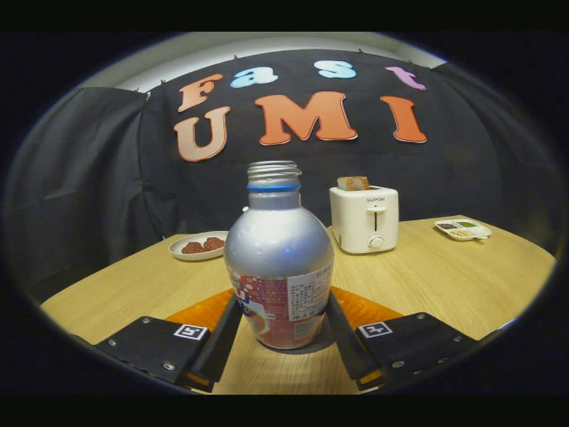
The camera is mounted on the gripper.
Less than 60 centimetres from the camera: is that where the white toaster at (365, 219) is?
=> Yes
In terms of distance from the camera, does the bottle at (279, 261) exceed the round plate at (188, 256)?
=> No
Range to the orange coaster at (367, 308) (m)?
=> 0.100 metres, roughly.
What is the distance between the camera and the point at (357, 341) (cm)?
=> Close to 6.9 centimetres.
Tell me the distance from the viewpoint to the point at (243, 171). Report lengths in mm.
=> It's 843 millimetres away.
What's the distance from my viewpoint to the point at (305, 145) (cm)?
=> The depth is 74.5 centimetres.
